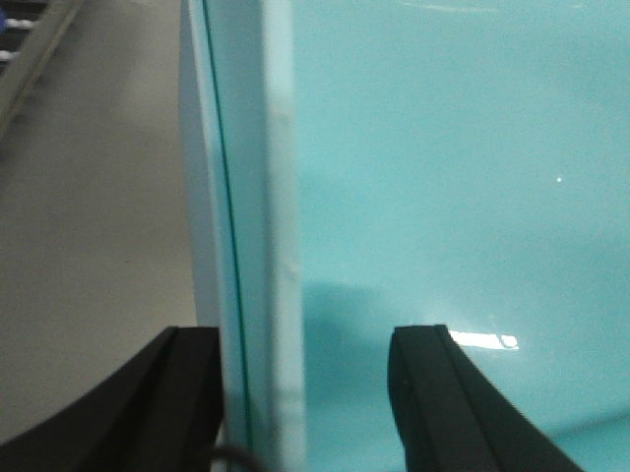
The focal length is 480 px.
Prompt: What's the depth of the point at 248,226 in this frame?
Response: Around 105 millimetres.

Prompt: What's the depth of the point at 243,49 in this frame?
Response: Around 94 millimetres.

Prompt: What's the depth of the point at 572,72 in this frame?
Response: Around 224 millimetres.

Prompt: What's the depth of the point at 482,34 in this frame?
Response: Around 215 millimetres.

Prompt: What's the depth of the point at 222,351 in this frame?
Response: Around 95 millimetres.

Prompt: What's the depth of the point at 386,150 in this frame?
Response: Around 197 millimetres.

